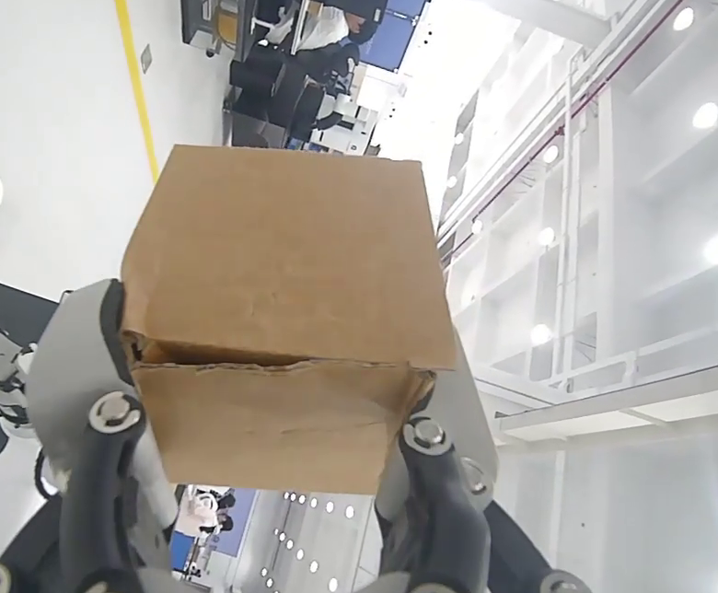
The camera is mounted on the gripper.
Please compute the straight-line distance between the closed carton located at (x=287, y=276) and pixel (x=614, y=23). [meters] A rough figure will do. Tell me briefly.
About 8.7 metres.
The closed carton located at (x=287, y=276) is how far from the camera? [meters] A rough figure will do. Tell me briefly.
Somewhere near 0.1 metres.
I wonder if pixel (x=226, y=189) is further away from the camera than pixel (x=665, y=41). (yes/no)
No.
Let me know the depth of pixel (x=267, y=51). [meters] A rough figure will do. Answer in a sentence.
The camera is 4.1 metres from pixel (x=267, y=51).
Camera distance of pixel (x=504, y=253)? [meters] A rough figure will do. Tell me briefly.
Estimated at 8.8 metres.
